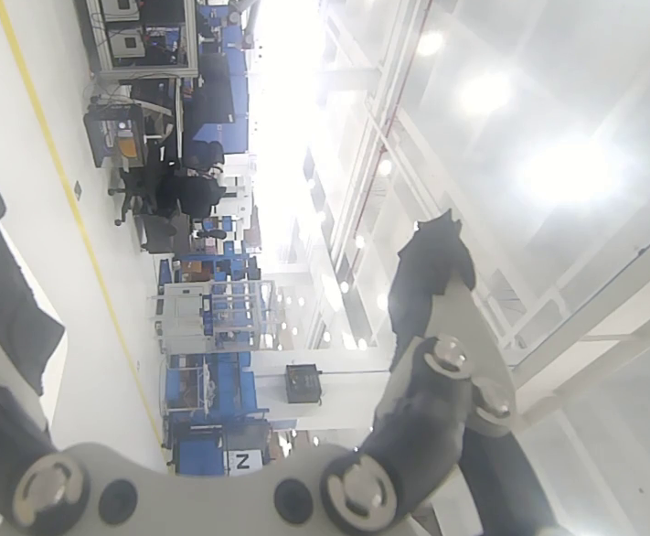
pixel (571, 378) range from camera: 221.6 inches
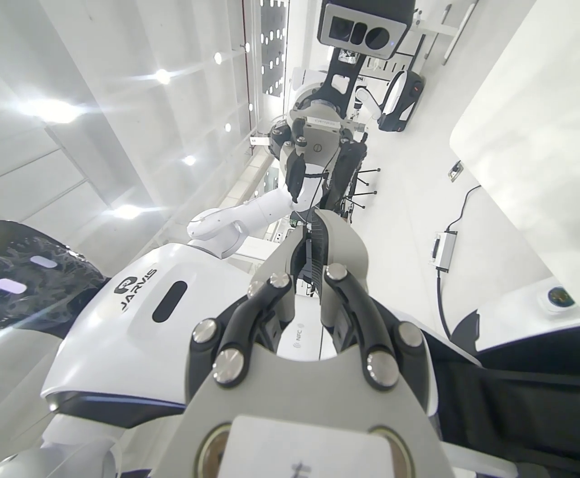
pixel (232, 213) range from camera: 21.8 inches
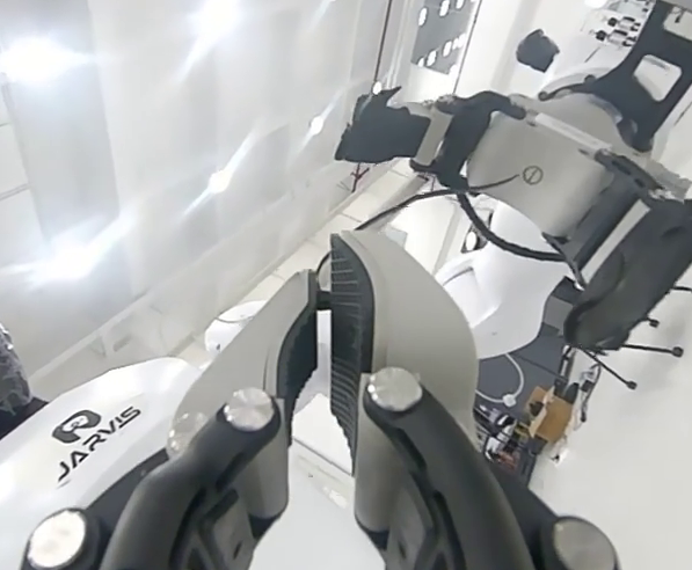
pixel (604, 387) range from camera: 162.2 inches
